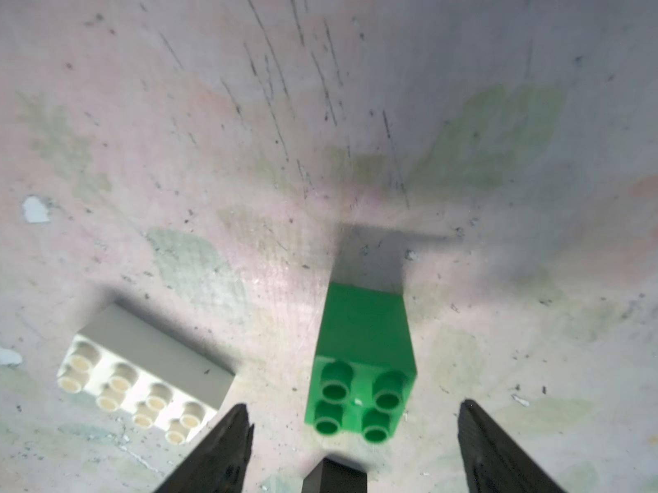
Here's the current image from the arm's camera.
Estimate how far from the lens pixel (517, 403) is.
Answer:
Approx. 13.3cm.
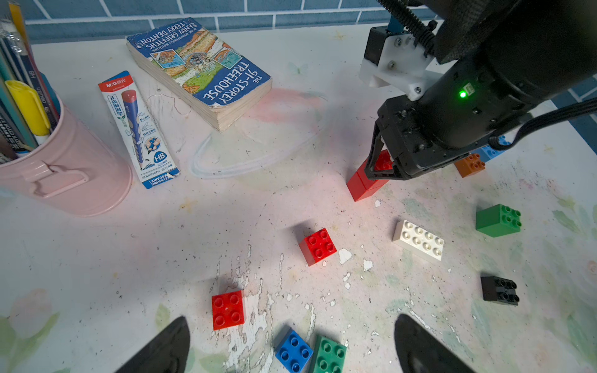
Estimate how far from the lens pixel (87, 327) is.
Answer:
Approx. 23.2cm.
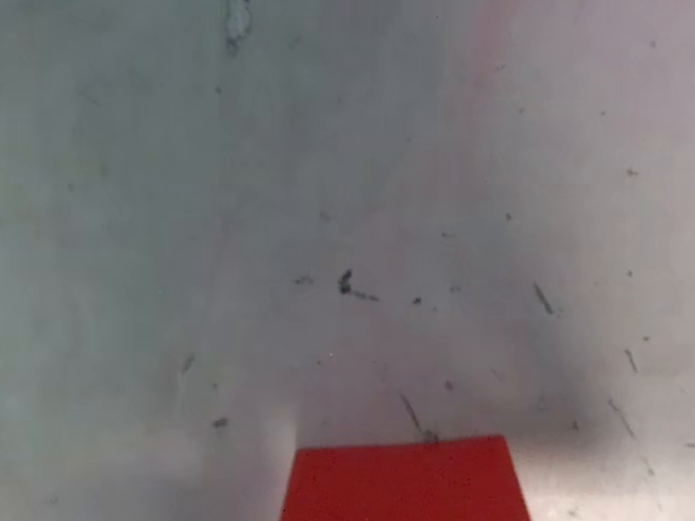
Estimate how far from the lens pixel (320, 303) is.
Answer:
Approx. 10.2cm.
